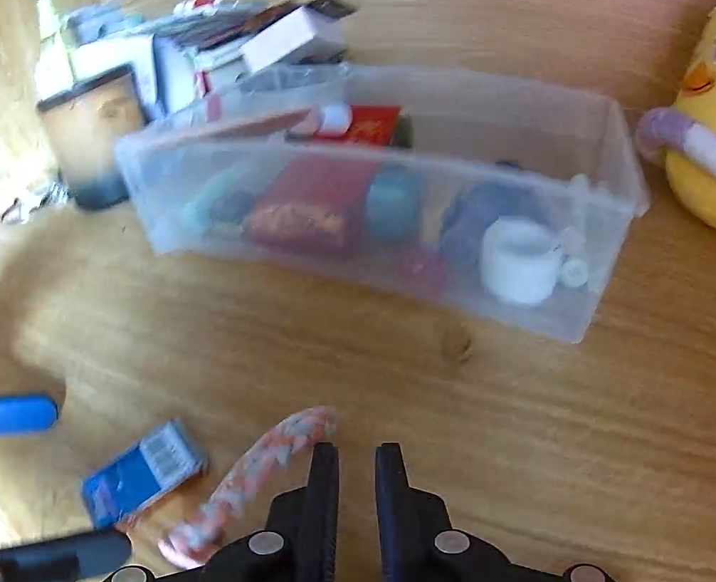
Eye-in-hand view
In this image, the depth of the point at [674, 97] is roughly 28.7 cm.
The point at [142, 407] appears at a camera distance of 16.9 cm.
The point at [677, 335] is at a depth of 17.2 cm.
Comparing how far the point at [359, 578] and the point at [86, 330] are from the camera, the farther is the point at [86, 330].
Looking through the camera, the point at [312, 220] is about 19.6 cm away.
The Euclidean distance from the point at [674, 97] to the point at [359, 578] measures 42.3 cm.
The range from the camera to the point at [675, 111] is 20.6 cm.
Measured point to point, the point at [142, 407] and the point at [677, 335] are 25.2 cm apart.
